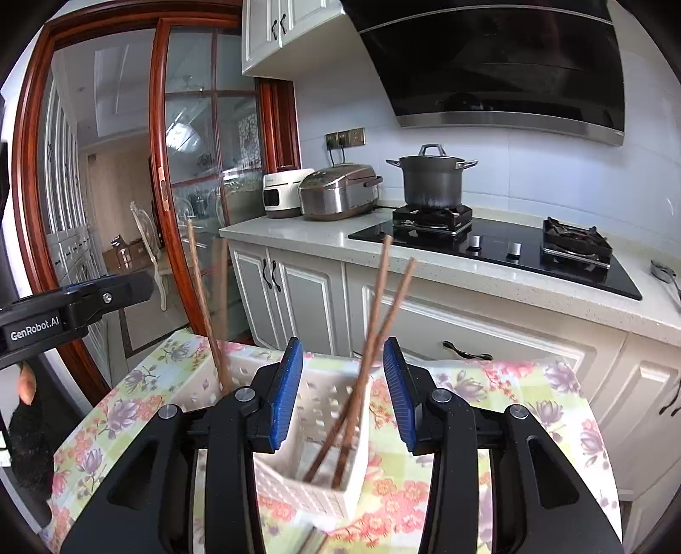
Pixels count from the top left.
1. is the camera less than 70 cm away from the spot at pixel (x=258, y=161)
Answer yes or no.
no
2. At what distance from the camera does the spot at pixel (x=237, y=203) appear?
It's 1.406 m away.
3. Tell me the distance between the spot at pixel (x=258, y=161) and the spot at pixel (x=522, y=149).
Around 1.409 m, point to point.
